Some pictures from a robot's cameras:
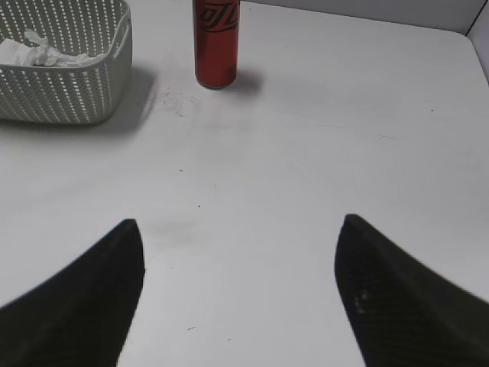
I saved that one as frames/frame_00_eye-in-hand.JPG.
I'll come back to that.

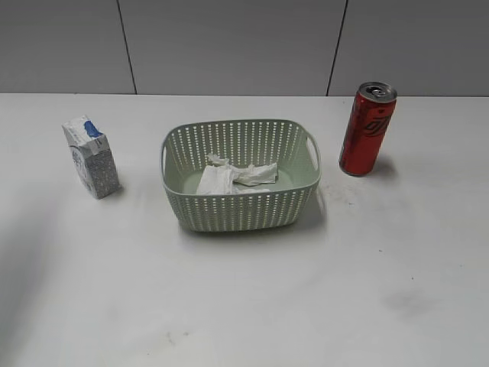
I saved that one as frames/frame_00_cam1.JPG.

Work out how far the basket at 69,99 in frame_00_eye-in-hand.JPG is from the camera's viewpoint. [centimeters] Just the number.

38

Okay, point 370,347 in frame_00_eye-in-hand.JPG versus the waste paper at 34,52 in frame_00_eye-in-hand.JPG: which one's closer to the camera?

point 370,347 in frame_00_eye-in-hand.JPG

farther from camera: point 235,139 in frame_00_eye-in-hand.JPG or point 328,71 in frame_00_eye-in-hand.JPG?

point 328,71 in frame_00_eye-in-hand.JPG

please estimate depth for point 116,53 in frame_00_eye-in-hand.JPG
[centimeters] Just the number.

38

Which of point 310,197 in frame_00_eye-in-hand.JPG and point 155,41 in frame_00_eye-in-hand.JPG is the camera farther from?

point 155,41 in frame_00_eye-in-hand.JPG

